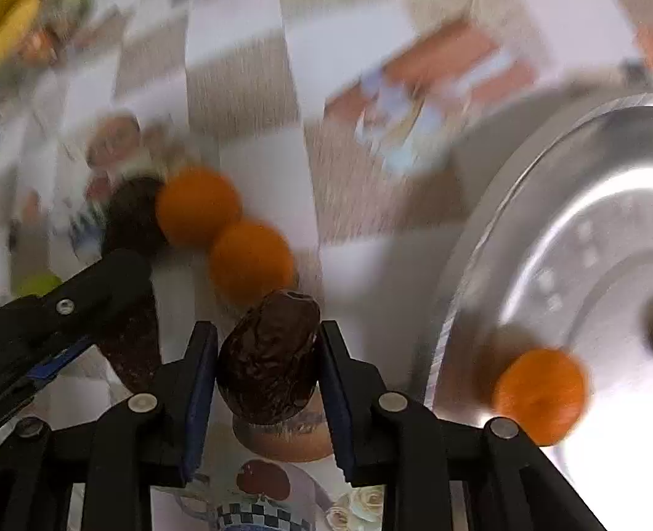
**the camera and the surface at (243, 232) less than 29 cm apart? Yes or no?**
yes

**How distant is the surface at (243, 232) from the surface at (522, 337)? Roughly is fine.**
12 cm

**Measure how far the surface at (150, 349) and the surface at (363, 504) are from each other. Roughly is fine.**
11 cm

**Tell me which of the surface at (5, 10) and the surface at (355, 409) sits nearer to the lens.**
the surface at (355, 409)

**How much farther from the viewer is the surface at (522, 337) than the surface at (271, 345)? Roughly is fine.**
3 cm

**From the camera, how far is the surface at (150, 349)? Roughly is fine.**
13 cm

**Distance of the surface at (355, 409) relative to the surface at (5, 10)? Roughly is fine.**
45 cm

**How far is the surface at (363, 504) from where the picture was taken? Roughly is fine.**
14 cm

